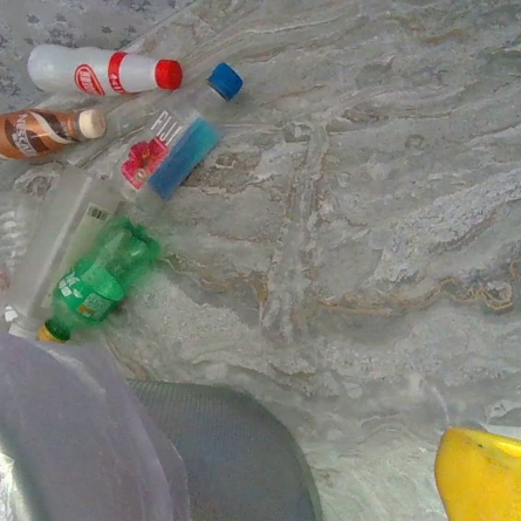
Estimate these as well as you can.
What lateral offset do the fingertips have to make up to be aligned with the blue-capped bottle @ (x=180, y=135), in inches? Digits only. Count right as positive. -1.2
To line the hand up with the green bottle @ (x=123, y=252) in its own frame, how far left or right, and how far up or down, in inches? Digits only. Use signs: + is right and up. [-3.4, -3.6]
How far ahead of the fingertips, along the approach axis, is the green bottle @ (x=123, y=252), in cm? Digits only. 34.6
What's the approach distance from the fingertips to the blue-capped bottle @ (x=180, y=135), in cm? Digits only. 38.0
